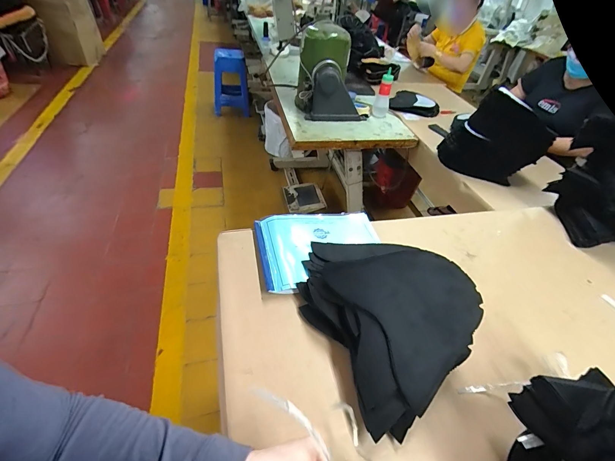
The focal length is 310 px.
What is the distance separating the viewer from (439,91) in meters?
1.637

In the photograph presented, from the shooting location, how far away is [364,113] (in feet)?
4.443

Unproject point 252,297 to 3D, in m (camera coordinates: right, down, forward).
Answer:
(-0.109, 0.132, 0.608)

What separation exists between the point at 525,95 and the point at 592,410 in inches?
55.40

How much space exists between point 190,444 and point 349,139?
3.603 feet

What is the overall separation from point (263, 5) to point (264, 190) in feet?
4.897

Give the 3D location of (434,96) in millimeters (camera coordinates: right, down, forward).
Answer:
(648, -684, 1560)

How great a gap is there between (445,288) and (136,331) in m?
1.222

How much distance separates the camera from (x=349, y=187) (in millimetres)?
1520

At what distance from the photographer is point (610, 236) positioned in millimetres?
805

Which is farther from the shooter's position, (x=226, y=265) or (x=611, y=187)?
(x=611, y=187)

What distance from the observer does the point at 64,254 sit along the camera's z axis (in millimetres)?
1508

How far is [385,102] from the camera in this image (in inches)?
52.52

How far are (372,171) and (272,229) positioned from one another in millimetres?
1565

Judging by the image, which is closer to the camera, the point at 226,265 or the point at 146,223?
the point at 226,265

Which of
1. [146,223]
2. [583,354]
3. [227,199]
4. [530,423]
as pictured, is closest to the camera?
[530,423]

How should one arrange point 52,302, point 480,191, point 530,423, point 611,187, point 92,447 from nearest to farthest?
1. point 92,447
2. point 530,423
3. point 611,187
4. point 480,191
5. point 52,302

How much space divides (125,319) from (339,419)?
1144 millimetres

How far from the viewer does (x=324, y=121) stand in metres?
1.267

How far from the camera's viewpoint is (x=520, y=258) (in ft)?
2.524

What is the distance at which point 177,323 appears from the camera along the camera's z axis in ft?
4.306

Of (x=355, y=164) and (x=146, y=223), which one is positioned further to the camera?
(x=146, y=223)

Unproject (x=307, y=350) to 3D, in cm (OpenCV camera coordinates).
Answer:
(0.0, 21.2, 54.1)
